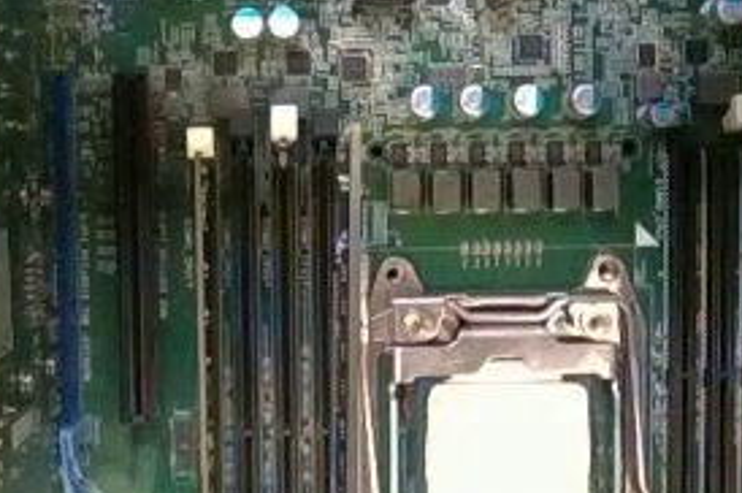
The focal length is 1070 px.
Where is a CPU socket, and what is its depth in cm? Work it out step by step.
Pixel: (513, 467)
Edge pixels: (378, 434), (638, 431)
Size in pixels = sqrt((638 - 378)^2 + (434 - 431)^2) = 260 px
Real size ≈ 6.9 cm
Distance = focal length * real size / size in pixels = 1070 * 6.9 / 260 = 28.4 cm
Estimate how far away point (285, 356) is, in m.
0.279
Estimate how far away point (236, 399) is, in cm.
28.0
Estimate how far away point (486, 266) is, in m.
0.281
